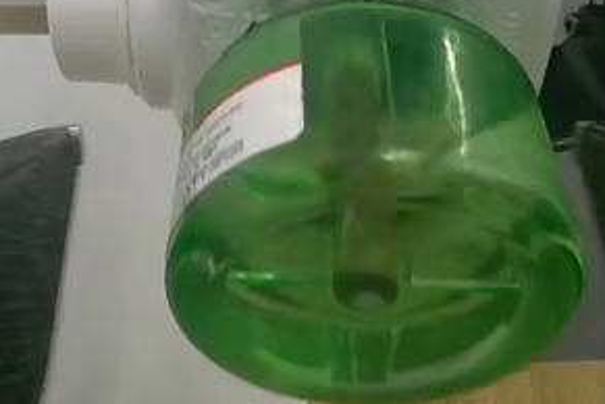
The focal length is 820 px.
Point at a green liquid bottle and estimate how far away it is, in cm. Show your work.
Pixel: (373, 248)
Opposite edges: (177, 200), (564, 200)
Size in pixels = 564 - 177 = 387 px
Physical size ~ 4.0 cm
Depth = focal length * physical size / size in pixels = 820 * 4.0 / 387 = 8.5 cm
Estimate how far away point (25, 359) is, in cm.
7.4
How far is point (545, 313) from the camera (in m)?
0.090
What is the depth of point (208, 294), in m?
0.091
